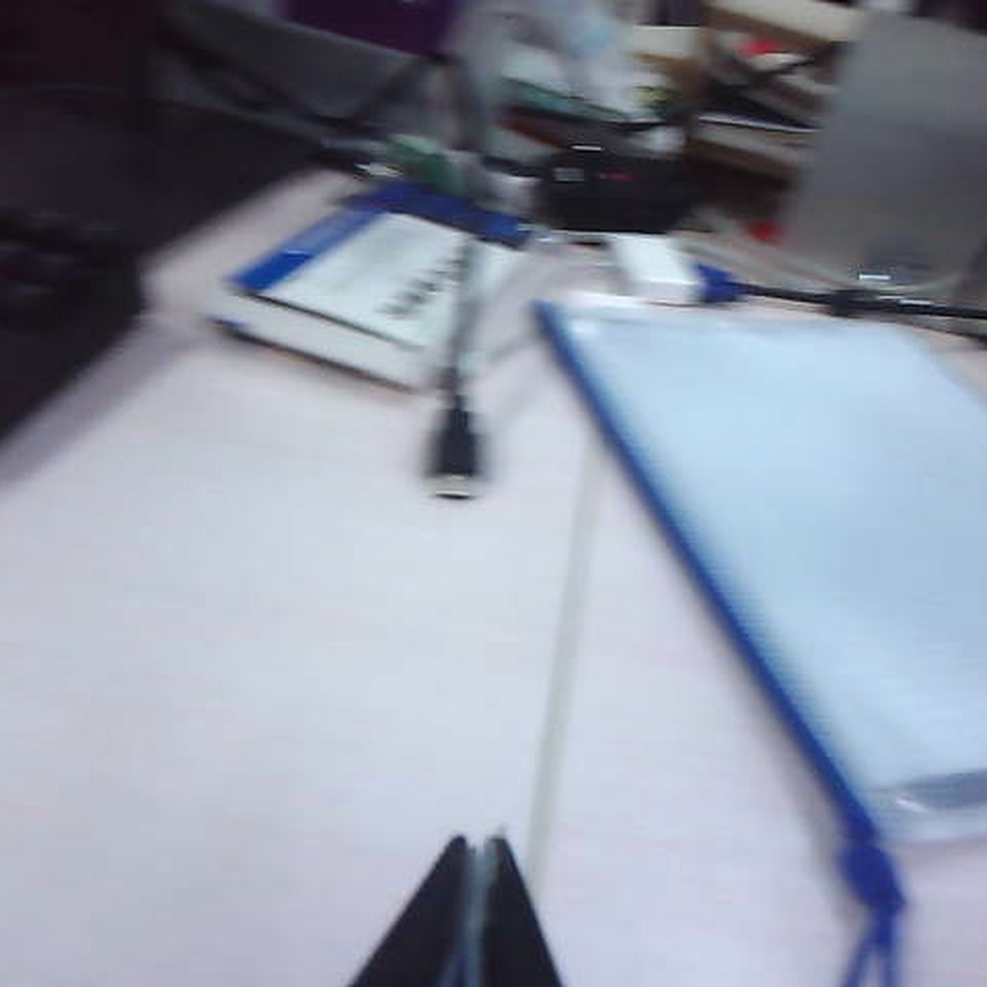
Operator: If the picture were mirrored top-to-bottom, would the booklet at pixel 375,288 then sit nearer the top edge than the USB plug at pixel 451,457?
Robot: no
Operator: If you index the photo as a matrix with rows counted from the top, does the USB plug at pixel 451,457 sit in an earlier row than the booklet at pixel 375,288?
Robot: no
Operator: After spinning the image half a turn, is the file bag at pixel 901,556 on the right-hand side?
Robot: no
